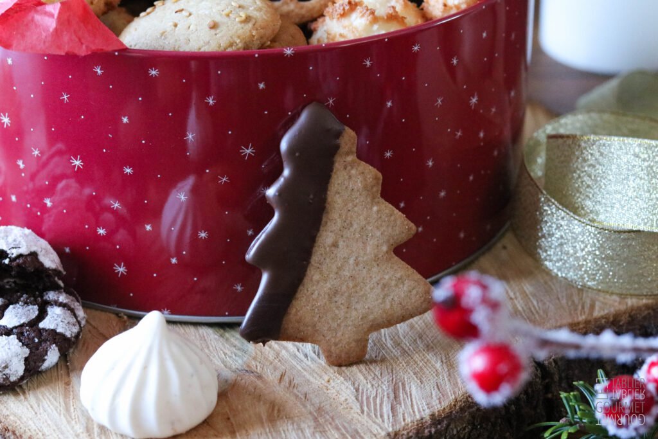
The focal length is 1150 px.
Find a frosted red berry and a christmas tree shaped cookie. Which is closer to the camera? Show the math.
Frosted red berry: at (492, 372), depth ≈ 25.6 cm
Christmas tree shaped cookie: at (331, 247), depth ≈ 38.8 cm
Compare the depths: 25.6 < 38.8
Closer to the camera: frosted red berry
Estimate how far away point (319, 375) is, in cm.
39.9
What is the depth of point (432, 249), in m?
0.438
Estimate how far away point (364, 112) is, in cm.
39.2
